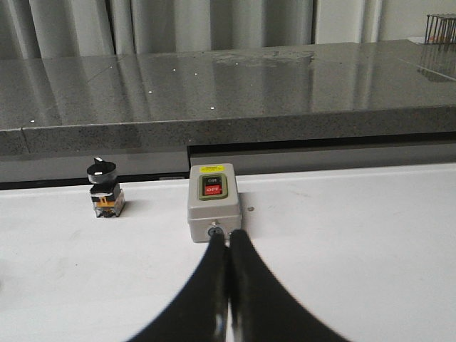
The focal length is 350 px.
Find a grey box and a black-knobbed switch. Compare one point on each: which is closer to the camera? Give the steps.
Grey box: at (214, 199), depth ≈ 38.7 cm
Black-knobbed switch: at (103, 187), depth ≈ 43.2 cm
Depths: 38.7 < 43.2
Closer: grey box
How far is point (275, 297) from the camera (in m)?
0.075
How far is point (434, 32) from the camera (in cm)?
95.5
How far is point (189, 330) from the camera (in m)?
0.063
